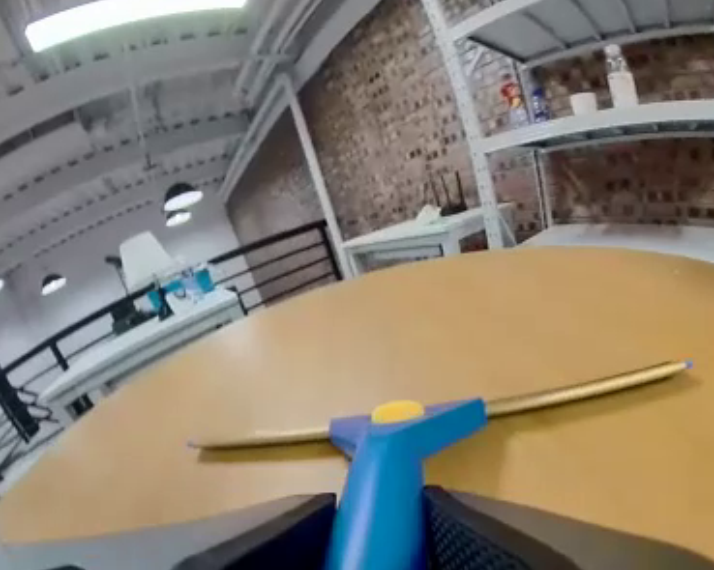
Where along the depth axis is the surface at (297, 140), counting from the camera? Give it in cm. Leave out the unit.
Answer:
347
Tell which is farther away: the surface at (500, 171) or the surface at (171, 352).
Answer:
surface at (500, 171)
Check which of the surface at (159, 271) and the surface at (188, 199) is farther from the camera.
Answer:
surface at (188, 199)
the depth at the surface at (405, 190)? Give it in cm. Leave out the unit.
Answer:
237
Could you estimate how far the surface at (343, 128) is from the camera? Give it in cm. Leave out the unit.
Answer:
270
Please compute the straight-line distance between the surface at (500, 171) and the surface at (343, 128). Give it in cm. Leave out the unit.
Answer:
167
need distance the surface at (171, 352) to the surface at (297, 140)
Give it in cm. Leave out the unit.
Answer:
322
